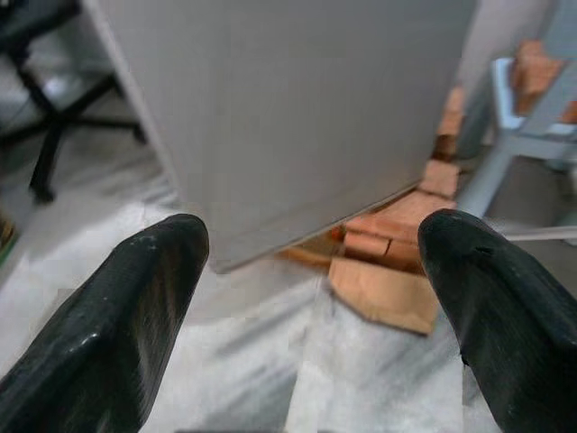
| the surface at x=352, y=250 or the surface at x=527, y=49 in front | The surface at x=527, y=49. |
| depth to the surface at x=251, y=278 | 91 centimeters. |
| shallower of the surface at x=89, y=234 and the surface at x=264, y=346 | The surface at x=264, y=346. |
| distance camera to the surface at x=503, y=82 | 83 centimeters. |
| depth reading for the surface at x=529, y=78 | 67 centimeters. |
